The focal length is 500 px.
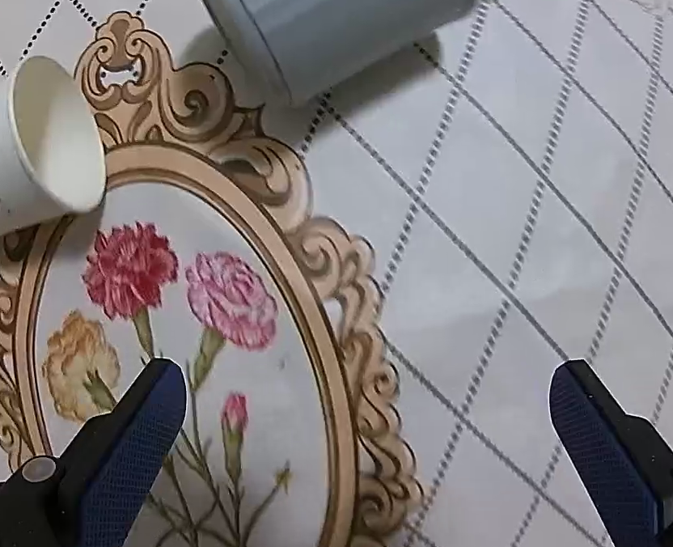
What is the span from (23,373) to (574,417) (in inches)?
9.39

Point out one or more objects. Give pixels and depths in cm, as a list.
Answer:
- flower-print table [533,246]: 22.7 cm

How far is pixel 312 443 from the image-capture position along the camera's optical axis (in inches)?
8.61

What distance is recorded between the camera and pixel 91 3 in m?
0.219

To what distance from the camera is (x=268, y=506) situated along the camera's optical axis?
21.6 cm

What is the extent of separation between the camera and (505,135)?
0.228 meters

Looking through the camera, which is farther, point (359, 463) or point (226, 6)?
point (359, 463)

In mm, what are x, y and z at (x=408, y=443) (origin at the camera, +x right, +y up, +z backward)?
(32, -79, -220)

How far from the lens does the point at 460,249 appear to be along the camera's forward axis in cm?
22.5

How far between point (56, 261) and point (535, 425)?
24.5 centimetres

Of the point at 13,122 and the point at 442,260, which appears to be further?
the point at 442,260

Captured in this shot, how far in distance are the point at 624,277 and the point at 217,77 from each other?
229 millimetres

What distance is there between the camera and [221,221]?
8.64 inches

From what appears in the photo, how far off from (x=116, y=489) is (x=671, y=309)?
10.62 inches

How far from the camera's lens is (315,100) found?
0.224 metres

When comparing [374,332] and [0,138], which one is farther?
[374,332]

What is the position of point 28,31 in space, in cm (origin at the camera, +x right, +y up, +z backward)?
(-17.6, 13.0, -21.7)

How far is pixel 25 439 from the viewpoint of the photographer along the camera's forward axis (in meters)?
0.211
